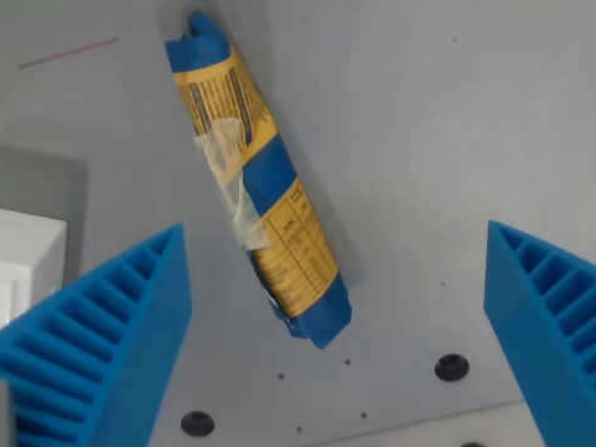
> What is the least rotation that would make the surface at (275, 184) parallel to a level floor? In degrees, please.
50 degrees.
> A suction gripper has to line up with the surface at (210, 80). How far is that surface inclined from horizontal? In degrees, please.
2 degrees.
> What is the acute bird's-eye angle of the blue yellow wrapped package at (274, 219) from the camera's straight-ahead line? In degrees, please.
24 degrees.
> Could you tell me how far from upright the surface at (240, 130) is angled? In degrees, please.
41 degrees.
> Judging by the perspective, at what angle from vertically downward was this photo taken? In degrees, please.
24 degrees.
